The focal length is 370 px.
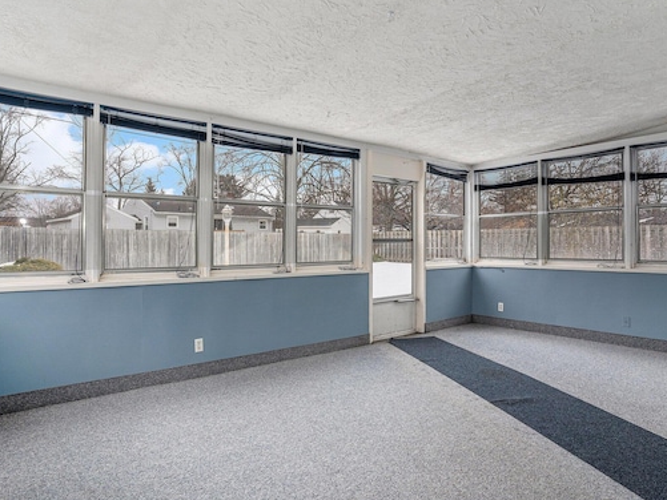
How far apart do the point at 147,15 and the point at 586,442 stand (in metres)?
3.64

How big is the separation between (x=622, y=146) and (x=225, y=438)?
522cm

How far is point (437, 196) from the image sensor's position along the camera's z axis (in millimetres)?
5512

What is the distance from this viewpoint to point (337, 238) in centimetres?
458

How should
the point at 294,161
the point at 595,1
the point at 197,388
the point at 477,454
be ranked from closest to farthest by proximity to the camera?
the point at 595,1
the point at 477,454
the point at 197,388
the point at 294,161

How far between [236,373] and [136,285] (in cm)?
123

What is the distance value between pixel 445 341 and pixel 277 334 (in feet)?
7.16

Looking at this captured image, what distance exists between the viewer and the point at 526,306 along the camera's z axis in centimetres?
524

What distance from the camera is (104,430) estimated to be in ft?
8.39

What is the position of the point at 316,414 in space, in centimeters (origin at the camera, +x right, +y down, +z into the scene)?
(-13, 121, 281)

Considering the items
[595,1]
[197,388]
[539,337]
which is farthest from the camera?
[539,337]

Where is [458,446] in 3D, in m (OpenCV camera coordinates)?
(0.78, 1.22, 2.37)

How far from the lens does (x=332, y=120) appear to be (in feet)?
12.3

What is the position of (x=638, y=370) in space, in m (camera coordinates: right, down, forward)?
(2.95, 1.16, 3.66)

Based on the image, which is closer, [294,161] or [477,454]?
[477,454]

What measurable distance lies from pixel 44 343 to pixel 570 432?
380 cm

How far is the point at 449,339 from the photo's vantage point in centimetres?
484

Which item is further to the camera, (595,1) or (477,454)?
(477,454)

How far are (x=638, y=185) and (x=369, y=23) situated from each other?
416 centimetres

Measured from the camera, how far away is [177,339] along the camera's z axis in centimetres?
341

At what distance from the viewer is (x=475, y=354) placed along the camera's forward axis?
4209 mm

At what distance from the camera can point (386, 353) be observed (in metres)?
4.32

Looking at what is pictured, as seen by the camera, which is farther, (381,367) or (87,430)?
(381,367)
